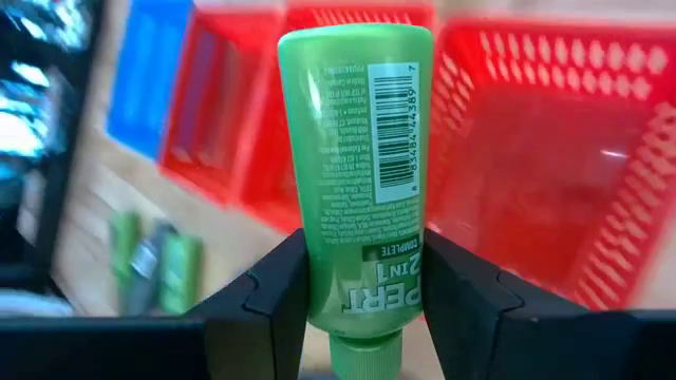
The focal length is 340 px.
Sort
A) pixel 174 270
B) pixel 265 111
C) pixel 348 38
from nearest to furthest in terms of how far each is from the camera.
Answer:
pixel 348 38, pixel 265 111, pixel 174 270

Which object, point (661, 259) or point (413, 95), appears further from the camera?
point (661, 259)

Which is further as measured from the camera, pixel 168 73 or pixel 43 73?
pixel 43 73

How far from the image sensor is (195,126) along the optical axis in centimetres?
33.4

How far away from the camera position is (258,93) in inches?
9.72

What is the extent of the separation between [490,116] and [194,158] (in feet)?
0.88

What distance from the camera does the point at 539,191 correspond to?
19.7 cm

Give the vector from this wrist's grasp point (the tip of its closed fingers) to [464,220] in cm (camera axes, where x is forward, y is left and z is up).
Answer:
(10.9, -7.1, -0.1)

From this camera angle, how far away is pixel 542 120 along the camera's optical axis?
0.20 metres

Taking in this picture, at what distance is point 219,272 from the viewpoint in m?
0.35

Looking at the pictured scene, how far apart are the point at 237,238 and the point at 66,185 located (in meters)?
0.42

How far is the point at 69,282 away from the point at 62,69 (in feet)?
1.10

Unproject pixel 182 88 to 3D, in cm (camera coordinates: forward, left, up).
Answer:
(31.5, 14.1, 9.3)

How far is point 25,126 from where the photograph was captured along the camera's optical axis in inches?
21.05

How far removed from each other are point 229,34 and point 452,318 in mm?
325

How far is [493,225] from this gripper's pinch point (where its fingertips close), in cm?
13.2

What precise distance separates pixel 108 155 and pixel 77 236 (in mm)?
153

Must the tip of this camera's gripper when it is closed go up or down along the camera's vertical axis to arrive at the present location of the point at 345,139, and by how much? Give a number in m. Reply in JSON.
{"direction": "up", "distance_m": 0.029}

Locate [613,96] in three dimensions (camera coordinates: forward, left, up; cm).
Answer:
(17.4, -14.2, 4.7)

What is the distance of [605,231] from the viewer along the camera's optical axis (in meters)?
0.18

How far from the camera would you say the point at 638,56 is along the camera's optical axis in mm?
146

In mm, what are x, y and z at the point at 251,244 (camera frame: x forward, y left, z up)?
(327, 80, -53)

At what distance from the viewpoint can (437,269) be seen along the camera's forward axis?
8.8 cm

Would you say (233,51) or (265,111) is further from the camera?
(233,51)

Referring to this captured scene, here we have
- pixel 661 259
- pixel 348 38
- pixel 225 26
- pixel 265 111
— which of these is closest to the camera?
pixel 348 38

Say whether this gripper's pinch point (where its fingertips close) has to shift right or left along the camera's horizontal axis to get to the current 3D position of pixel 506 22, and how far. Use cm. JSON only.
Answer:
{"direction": "right", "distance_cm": 6.9}

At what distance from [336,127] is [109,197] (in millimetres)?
529
